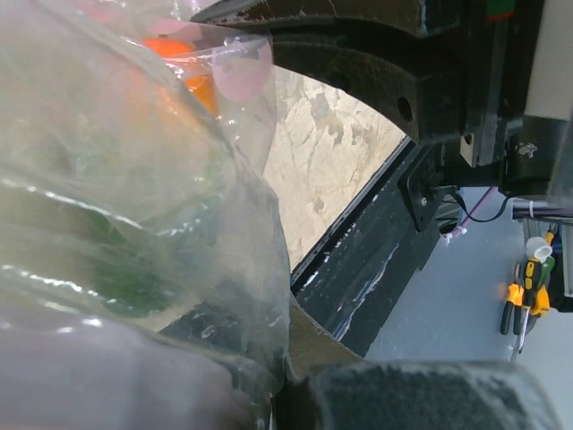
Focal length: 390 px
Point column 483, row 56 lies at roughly 4 inches from the camera.
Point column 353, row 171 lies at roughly 14 inches from the camera.
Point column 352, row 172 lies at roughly 14 inches from the camera.
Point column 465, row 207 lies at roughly 19 inches from the camera.
